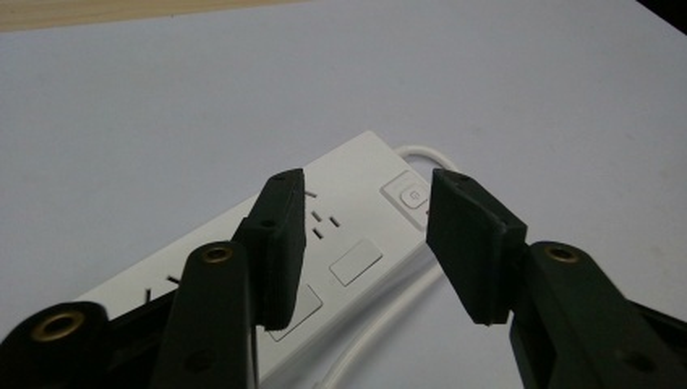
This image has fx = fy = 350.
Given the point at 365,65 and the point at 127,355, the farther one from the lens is the point at 365,65.
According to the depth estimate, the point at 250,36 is 33.2 cm from the camera.
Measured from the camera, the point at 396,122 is 29.4 cm away.
